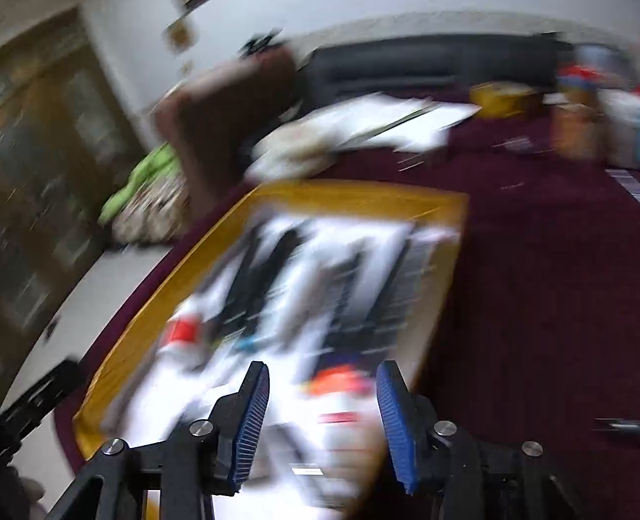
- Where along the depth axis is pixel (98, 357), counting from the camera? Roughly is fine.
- 27 cm
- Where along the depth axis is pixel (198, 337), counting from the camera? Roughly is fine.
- 22 cm
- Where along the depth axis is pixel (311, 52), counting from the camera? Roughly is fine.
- 146 cm
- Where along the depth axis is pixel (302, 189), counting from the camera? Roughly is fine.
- 32 cm
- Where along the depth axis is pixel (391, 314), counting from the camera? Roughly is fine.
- 20 cm
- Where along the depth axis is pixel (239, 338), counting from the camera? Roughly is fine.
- 22 cm
